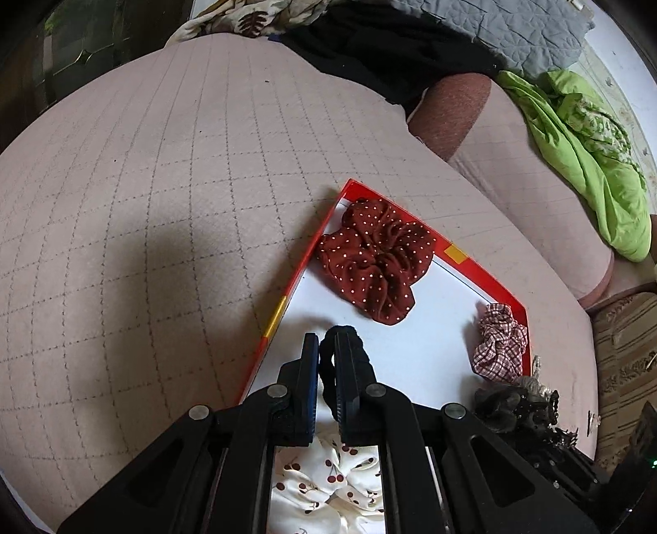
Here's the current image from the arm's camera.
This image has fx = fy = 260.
(1) Say the depth of the spot at 455,147. Measure in mm. Use a full sentence.
Solution: The depth at the spot at 455,147 is 410 millimeters.
(2) What distance separates the spot at 288,193 from the spot at 518,123 in mm? Use a full sentence.
Solution: The vector from the spot at 288,193 to the spot at 518,123 has a length of 499 millimeters.
(3) How far do you reckon the spot at 286,194 is from the spot at 191,257 in mm? Use a full sentence.
Solution: The real-world distance between the spot at 286,194 and the spot at 191,257 is approximately 96 millimeters.
(4) In terms of distance from the camera, does the spot at 518,123 exceed the spot at 472,393?
Solution: Yep
(5) Estimate how far the spot at 472,393 lies from the spot at 455,147 in the physical scene. Measure in mm. Use a full sentence.
Solution: The Euclidean distance from the spot at 455,147 to the spot at 472,393 measures 432 millimeters.
